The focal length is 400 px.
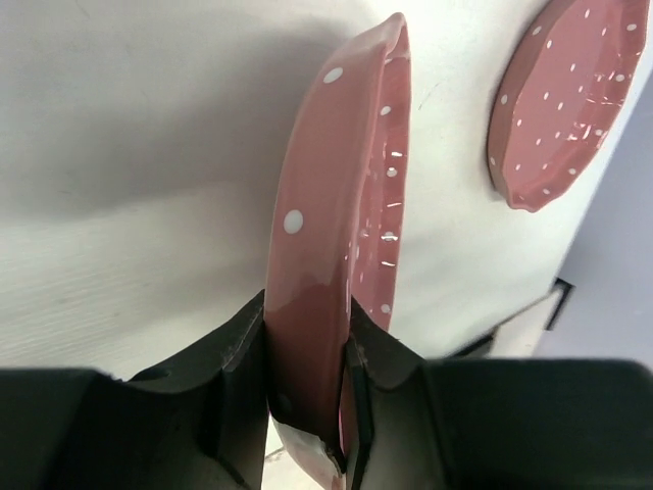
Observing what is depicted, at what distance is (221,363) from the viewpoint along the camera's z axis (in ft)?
0.260

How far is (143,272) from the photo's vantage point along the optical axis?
0.631 feet

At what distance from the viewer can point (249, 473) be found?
8.9 cm

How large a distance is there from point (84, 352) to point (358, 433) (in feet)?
0.575

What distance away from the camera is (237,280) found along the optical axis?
0.230 metres

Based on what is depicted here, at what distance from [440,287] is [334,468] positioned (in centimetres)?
30.2

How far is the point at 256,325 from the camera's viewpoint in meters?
0.105

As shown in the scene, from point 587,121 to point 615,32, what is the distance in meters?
0.077

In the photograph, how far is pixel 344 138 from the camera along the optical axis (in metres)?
0.100

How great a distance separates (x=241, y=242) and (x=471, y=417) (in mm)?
197

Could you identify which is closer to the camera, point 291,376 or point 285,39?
point 291,376

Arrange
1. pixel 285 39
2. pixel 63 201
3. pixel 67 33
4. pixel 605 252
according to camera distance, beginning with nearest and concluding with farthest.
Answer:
pixel 67 33
pixel 63 201
pixel 285 39
pixel 605 252

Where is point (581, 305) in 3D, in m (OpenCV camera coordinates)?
(0.416, 0.087, 0.635)

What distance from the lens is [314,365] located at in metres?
0.101

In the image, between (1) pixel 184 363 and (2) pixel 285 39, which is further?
(2) pixel 285 39

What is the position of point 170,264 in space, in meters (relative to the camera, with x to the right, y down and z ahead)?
(-0.076, 0.007, 0.199)

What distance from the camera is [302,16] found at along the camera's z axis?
0.180 meters

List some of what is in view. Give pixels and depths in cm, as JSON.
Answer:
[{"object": "pink plate", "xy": [337, 204], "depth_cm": 9.9}]
